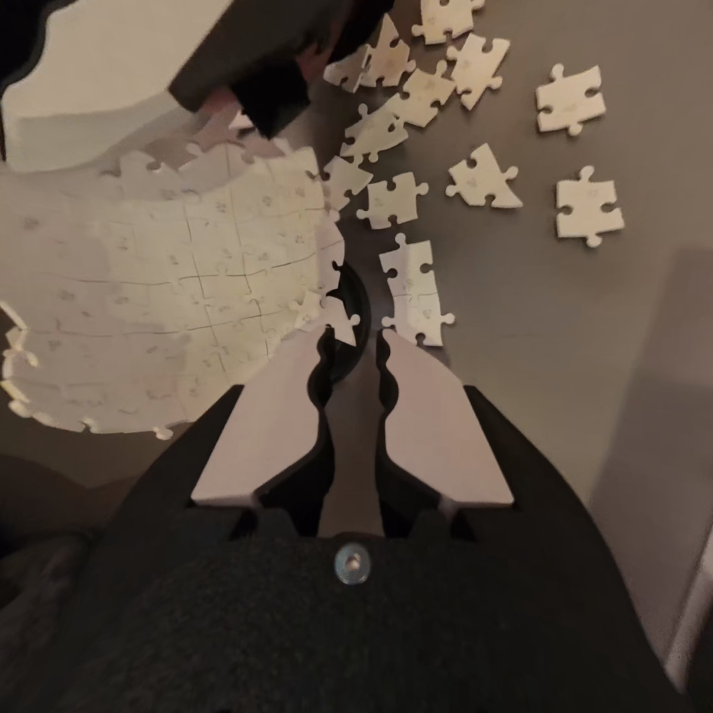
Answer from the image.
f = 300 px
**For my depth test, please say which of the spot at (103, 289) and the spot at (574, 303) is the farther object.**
The spot at (574, 303).

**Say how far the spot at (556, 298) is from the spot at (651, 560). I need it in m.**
0.131 m.

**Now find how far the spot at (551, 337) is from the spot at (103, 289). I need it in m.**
0.209 m.

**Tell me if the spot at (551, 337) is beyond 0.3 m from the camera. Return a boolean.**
False

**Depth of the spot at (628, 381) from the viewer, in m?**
0.146 m.

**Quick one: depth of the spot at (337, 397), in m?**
0.176 m.

